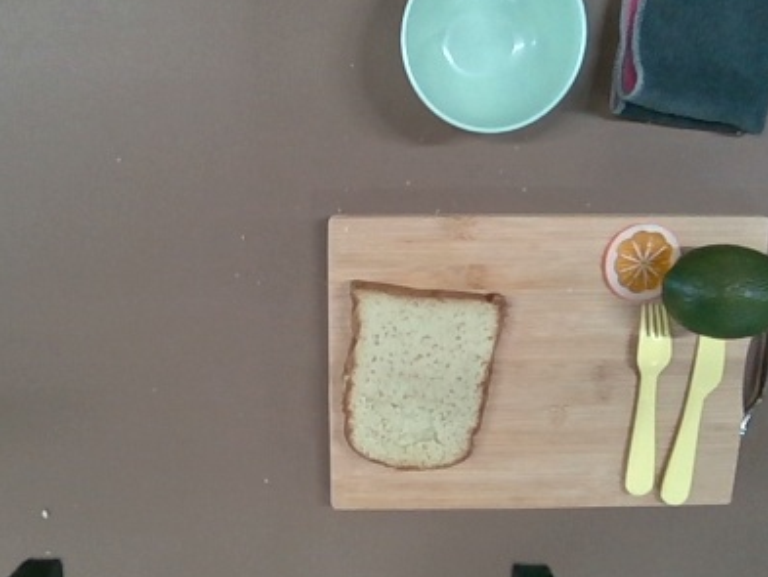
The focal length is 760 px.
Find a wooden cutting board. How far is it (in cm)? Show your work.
Pixel: (550, 444)
Edge pixels: (549, 216), (549, 507)
Span in the image = 507 - 216 = 291 px
Physical span ≈ 23.7 cm
Depth = focal length × physical span / span in the image = 760 × 23.7 / 291 = 61.9 cm
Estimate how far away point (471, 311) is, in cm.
55.9
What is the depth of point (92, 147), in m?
0.552
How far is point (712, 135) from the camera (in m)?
0.552
